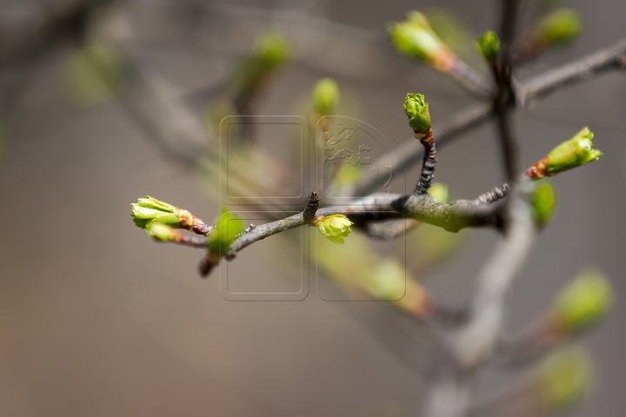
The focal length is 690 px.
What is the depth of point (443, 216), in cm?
15.3
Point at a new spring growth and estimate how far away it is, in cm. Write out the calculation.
Position in the image: (165, 215)
Edges: (130, 206), (209, 227)
Size in the image = √((209 - 130)² + (227 - 206)²) = 82 px
Real size ≈ 2.1 cm
Distance = focal length · real size / size in the image = 690 · 2.1 / 82 = 17.7 cm
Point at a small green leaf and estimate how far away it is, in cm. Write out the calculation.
Position in the image: (224, 232)
Edges: (215, 253), (233, 213)
Size in the image = √((233 - 215)² + (253 - 213)²) = 44 px
Real size ≈ 1.0 cm
Distance = focal length · real size / size in the image = 690 · 1.0 / 44 = 15.7 cm
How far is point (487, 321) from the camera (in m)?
0.257
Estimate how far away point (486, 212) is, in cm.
14.7
